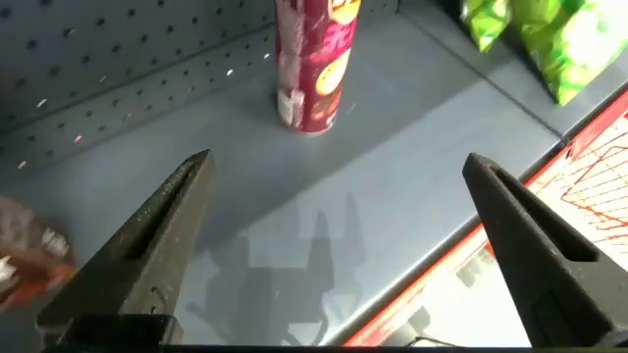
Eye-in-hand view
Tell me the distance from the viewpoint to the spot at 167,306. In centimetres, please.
8.4 cm.
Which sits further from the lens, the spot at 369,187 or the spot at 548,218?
The spot at 369,187.
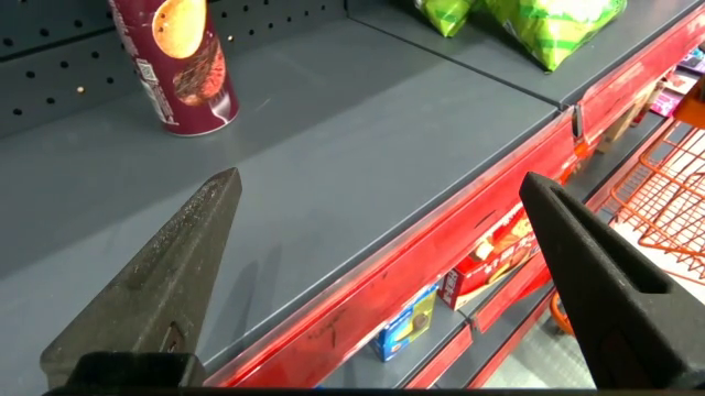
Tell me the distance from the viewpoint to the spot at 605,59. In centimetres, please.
34.1 cm.
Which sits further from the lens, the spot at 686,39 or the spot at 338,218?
The spot at 686,39.
